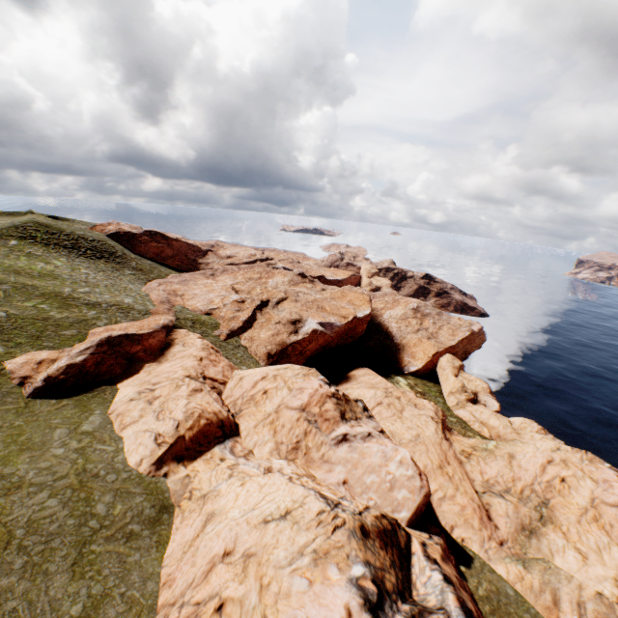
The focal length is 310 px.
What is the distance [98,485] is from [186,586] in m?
7.40

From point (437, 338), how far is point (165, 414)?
171ft

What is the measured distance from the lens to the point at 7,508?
1347 centimetres

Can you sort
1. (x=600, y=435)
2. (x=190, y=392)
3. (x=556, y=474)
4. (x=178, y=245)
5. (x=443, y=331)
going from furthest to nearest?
1. (x=178, y=245)
2. (x=443, y=331)
3. (x=600, y=435)
4. (x=556, y=474)
5. (x=190, y=392)

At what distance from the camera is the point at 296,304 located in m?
49.6

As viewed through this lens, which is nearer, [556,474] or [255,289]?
[556,474]

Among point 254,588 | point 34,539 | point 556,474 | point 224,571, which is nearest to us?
point 254,588

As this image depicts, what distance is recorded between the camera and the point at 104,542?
543 inches

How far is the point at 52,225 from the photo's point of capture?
180 feet

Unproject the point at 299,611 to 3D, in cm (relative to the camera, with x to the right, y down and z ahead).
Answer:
(-30, 980, 1000)

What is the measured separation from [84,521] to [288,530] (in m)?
9.74

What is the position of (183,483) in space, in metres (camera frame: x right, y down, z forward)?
(-7.14, 9.95, 17.64)

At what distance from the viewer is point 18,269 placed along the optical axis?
3809cm

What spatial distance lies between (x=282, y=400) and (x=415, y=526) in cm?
1224

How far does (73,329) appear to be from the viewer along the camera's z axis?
30.1 metres

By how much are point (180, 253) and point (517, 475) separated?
72.2 metres

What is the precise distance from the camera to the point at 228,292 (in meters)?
53.7

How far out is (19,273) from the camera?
1454 inches

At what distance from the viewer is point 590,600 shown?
17.6 metres

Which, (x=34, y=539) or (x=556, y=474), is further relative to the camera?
(x=556, y=474)

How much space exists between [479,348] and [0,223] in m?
92.6

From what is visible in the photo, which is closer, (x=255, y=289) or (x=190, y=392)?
(x=190, y=392)

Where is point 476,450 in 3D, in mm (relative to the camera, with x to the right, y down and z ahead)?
(16367, 13820, 30188)
